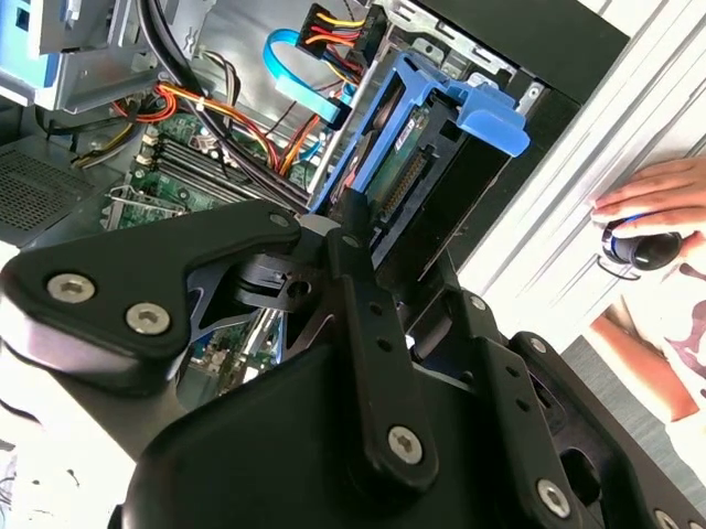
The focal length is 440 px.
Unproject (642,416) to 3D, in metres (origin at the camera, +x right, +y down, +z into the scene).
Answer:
(1.189, 0.632, 1.765)

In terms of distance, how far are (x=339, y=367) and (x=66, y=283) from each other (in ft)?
0.153

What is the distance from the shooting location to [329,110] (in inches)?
8.11

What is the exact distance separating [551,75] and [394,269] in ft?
0.492

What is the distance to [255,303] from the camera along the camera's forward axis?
0.365ft

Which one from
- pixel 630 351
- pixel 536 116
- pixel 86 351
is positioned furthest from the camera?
pixel 630 351

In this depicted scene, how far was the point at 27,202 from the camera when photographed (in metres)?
0.327

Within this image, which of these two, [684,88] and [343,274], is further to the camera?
[684,88]

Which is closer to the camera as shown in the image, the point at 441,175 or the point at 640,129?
the point at 441,175

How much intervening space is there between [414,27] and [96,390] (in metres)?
0.209

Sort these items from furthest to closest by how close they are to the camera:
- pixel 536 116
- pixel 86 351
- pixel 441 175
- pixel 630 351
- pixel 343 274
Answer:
pixel 630 351
pixel 536 116
pixel 441 175
pixel 343 274
pixel 86 351

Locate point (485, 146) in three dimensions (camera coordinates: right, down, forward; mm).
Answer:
(36, -31, 117)

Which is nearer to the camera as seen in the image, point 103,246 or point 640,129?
point 103,246

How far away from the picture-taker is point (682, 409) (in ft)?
2.073

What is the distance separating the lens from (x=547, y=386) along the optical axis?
0.342ft

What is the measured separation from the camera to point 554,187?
426 millimetres

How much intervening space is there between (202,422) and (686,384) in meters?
0.778

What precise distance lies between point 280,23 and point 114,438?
374mm

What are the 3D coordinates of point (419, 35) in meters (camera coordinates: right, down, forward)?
(0.034, -0.114, 0.219)

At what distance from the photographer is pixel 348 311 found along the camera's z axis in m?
0.087

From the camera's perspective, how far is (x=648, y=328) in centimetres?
68.5

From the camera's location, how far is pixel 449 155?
0.121m

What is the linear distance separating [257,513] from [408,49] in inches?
8.90
